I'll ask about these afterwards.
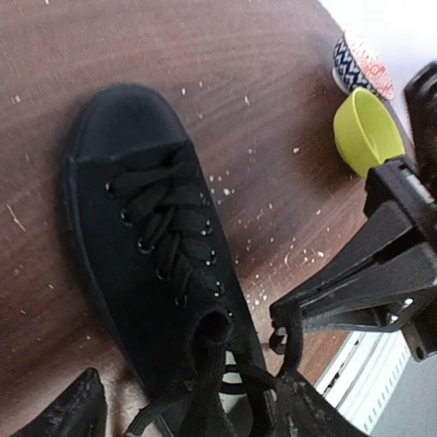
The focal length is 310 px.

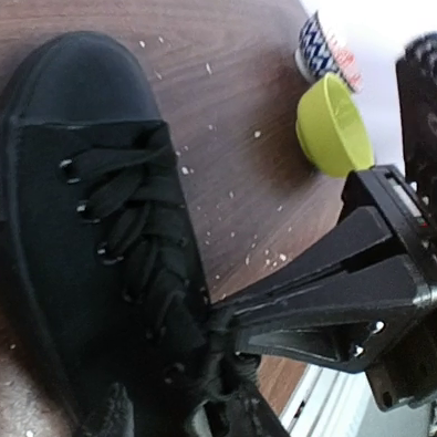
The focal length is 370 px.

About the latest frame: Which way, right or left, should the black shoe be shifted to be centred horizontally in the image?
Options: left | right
right

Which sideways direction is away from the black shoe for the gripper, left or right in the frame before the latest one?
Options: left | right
right

